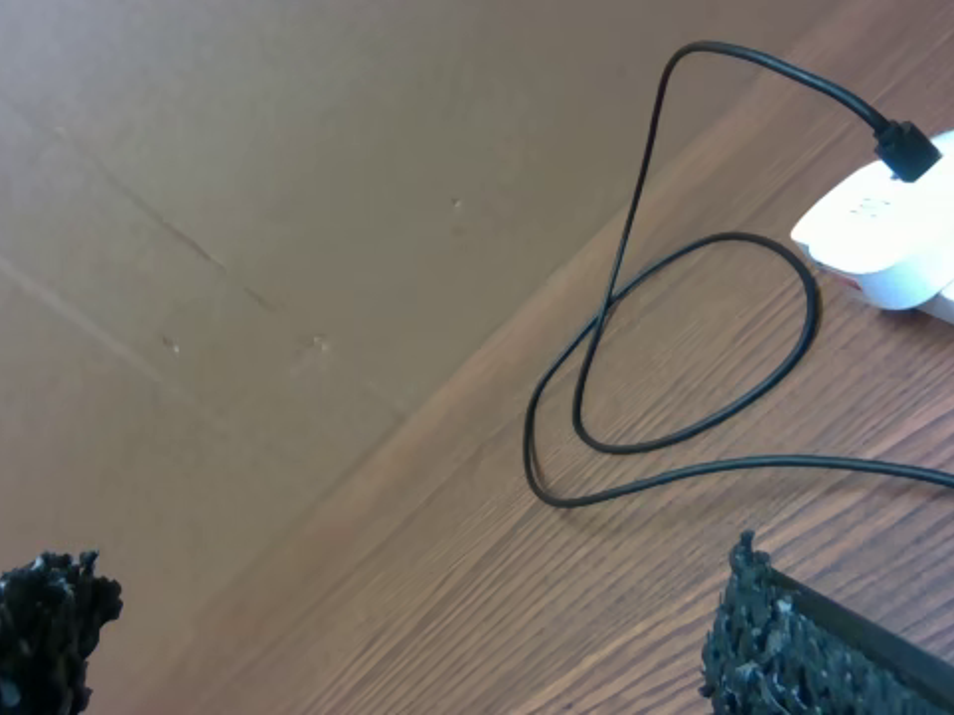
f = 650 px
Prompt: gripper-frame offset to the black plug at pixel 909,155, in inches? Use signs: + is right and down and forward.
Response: [7.3, -1.6, 7.0]

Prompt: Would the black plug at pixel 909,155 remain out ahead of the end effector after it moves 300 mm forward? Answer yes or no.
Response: No.

